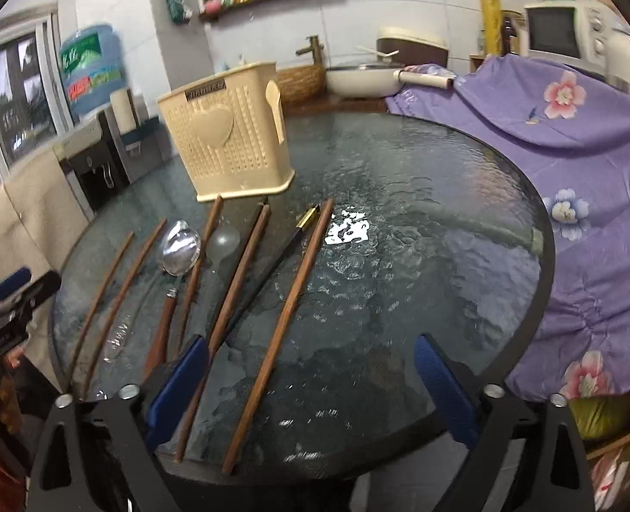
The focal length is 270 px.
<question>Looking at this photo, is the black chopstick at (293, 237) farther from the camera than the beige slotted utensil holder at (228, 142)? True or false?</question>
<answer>False</answer>
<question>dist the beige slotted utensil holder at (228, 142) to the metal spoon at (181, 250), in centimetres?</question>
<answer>Around 13.9cm</answer>
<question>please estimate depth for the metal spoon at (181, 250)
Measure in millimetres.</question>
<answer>Around 221mm</answer>
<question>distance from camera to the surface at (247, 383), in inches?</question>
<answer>Around 5.5in</answer>
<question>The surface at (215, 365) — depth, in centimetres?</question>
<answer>Around 15.2cm</answer>
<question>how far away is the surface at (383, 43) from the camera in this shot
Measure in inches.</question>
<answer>Around 30.4in</answer>
